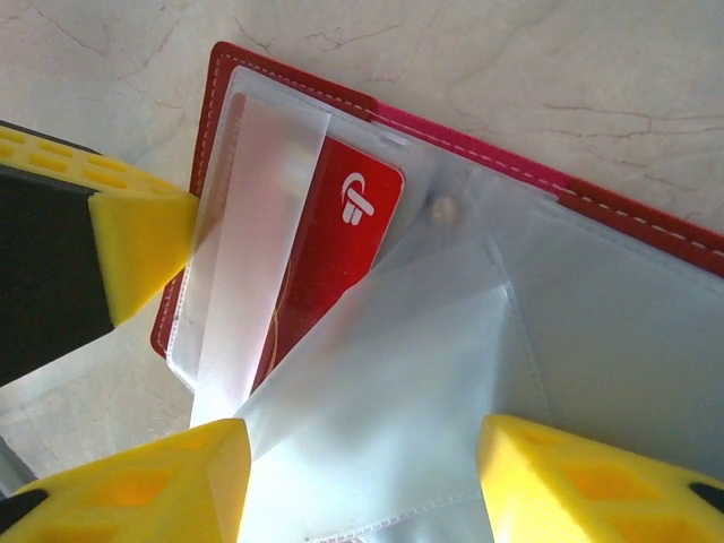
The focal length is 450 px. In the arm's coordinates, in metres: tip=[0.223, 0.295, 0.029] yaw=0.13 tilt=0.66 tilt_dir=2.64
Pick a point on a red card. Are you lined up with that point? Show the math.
Red card: at (339, 238)
Going straight down, the gripper lands at: (392, 419)
Offset right in the image: about -0.015 m
Offset up in the image: about 0.042 m
Image right, in the arm's axes = (cos(yaw), sin(yaw)) = (cos(0.13), sin(0.13)) = (0.992, 0.130)
Image up, in the arm's axes = (-sin(yaw), cos(yaw)) = (-0.130, 0.992)
Move = offset right * image right + offset up * image up = -0.015 * (0.992, 0.130) + 0.042 * (-0.130, 0.992) = (-0.020, 0.040) m
New position = tip + move = (0.223, 0.295) + (-0.020, 0.040) = (0.203, 0.335) m
Length of the move = sqrt((-0.020)^2 + 0.040^2) = 0.045 m
Lined up (within 0.02 m)? 0.045 >= 0.02, so no
